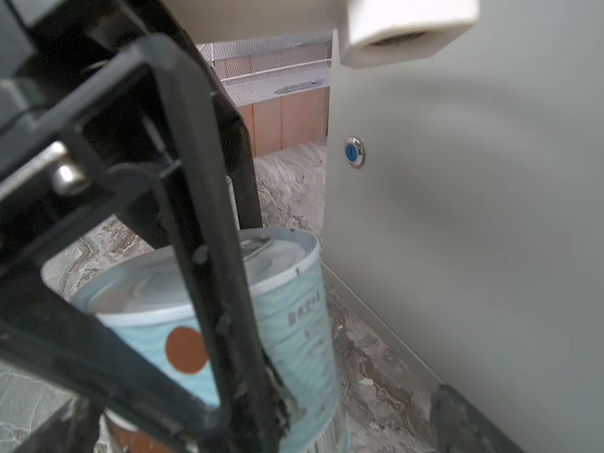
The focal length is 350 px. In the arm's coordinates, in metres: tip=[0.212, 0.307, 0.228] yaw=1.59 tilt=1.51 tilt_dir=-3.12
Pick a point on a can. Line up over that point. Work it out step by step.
Can: pixel (165, 329)
Spot straight below the gripper: (256, 405)
Error right in the picture ≈ -0.018 m
Error up in the picture ≈ -0.005 m (measured parallel to the ground, though from here the point appears above the landing spot)
Picture right, in the arm's axes = (cos(yaw), sin(yaw)) = (cos(1.59), sin(1.59)) = (-0.019, 1.000)
Picture up, in the arm's axes = (-sin(yaw), cos(yaw)) = (-1.000, -0.019)
Move = error right × picture right + error up × picture up = -0.018 × (-0.019, 1.000) + (-0.005) × (-1.000, -0.019) = (0.005, -0.018) m
New position = tip + move = (0.212, 0.307) + (0.005, -0.018) = (0.217, 0.289) m
Length of the move = √(0.005² + (-0.018)²) = 0.019 m
Lined up already (within 0.02 m)? 0.019 < 0.02, so yes
